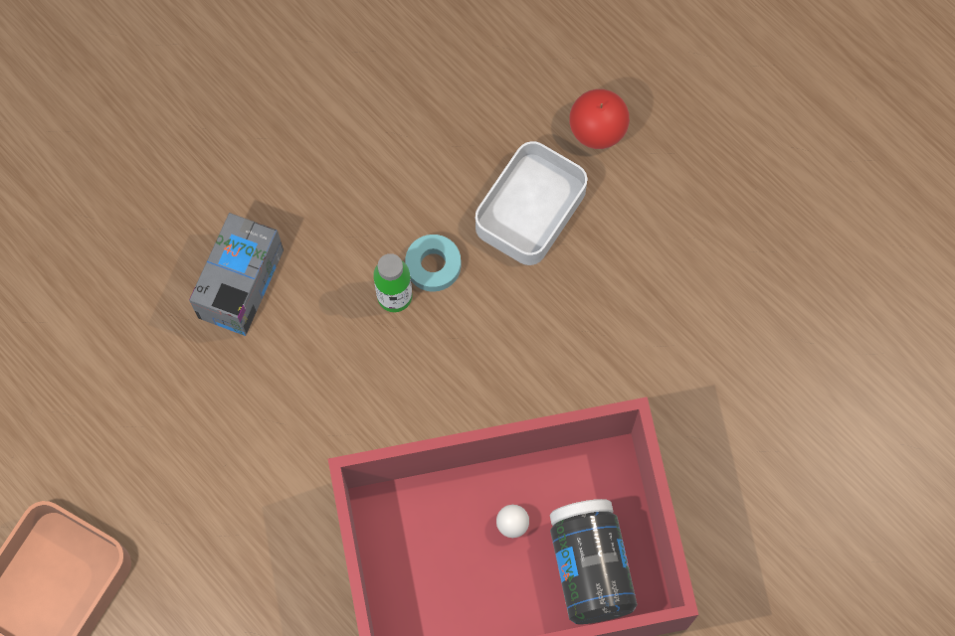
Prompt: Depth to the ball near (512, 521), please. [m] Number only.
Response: 2.11

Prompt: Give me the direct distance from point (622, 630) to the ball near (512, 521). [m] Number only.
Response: 0.20

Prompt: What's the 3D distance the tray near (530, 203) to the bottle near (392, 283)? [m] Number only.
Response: 0.24

